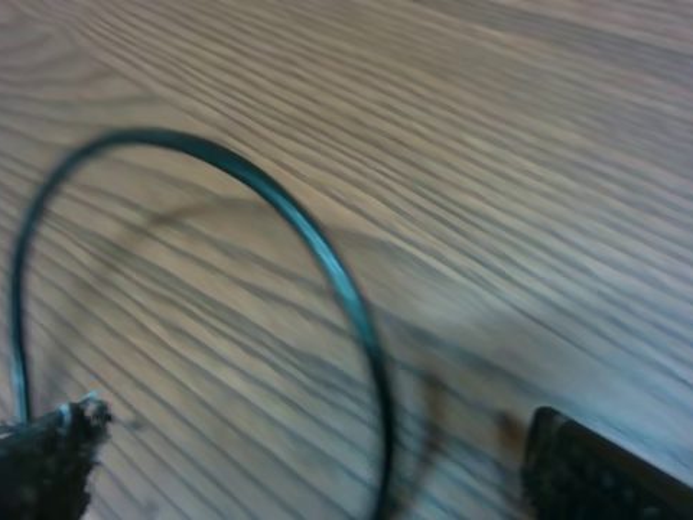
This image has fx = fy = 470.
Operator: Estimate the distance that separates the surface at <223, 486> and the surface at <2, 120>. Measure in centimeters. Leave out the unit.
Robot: 20.9
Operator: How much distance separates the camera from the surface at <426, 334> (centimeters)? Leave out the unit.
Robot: 13.2
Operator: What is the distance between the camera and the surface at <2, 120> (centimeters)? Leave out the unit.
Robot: 21.9
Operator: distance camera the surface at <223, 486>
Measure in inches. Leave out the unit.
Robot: 5.2
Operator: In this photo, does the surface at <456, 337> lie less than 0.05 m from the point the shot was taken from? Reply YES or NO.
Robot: NO
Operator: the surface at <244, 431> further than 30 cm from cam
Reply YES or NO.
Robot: NO
